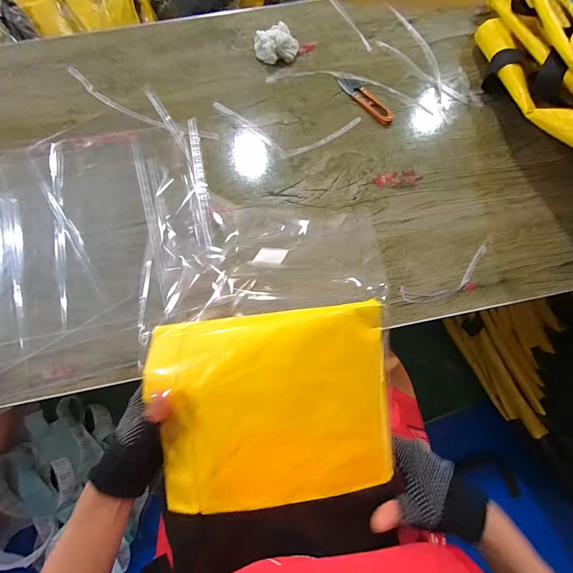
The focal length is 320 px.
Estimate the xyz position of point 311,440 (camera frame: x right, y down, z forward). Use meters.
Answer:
(0.023, 0.143, 0.291)

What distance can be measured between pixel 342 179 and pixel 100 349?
0.417 metres

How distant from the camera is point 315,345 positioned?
0.294 meters

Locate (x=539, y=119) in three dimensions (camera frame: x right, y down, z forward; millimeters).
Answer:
(349, -230, 435)

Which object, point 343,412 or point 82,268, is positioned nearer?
point 343,412

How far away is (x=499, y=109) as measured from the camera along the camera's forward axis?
51.4 centimetres

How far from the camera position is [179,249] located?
0.412 m

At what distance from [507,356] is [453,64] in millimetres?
608

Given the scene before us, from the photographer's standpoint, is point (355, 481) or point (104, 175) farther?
point (104, 175)

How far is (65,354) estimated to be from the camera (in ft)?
1.373

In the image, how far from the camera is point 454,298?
438mm

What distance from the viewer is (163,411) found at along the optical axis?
0.306 metres

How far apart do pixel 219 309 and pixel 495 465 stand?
0.844 metres

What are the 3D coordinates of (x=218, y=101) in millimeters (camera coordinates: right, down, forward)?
(-110, -300, 512)

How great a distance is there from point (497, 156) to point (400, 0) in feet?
1.131

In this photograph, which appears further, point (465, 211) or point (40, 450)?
point (40, 450)

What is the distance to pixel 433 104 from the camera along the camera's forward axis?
20.00 inches

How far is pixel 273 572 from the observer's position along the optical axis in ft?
0.803

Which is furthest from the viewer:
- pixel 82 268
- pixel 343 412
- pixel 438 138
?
pixel 438 138

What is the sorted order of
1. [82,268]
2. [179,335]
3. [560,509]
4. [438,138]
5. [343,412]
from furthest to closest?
1. [560,509]
2. [438,138]
3. [82,268]
4. [179,335]
5. [343,412]

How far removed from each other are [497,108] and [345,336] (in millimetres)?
497

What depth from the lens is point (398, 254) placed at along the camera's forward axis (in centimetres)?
44.5

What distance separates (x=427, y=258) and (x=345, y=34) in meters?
0.417
